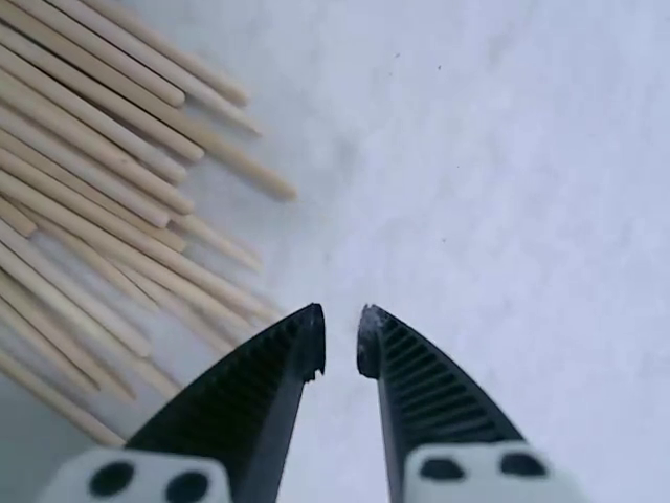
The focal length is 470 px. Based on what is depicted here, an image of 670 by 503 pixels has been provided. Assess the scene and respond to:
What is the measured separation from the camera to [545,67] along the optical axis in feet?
0.505

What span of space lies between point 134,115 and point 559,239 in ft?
0.463

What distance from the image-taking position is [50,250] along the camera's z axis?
0.468 feet

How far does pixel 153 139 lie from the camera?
0.460ft

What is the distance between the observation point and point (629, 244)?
0.549ft

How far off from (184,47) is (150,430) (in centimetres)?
10.5

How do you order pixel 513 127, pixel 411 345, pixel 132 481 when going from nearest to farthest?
1. pixel 132 481
2. pixel 411 345
3. pixel 513 127

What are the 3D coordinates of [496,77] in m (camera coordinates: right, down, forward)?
(0.053, -0.053, 0.152)

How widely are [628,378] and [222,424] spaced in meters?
0.157

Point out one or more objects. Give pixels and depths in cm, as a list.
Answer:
- chopsticks (95,188): 13.9 cm

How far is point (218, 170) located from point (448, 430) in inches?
3.91

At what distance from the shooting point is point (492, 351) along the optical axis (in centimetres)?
16.5

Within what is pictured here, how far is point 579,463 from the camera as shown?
176mm

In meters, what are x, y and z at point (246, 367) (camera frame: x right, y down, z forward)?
(-0.018, 0.027, 0.103)

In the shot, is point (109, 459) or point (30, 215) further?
point (30, 215)

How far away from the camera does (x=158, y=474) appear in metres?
0.072

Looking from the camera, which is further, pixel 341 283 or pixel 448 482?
pixel 341 283

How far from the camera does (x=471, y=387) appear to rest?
0.317 ft
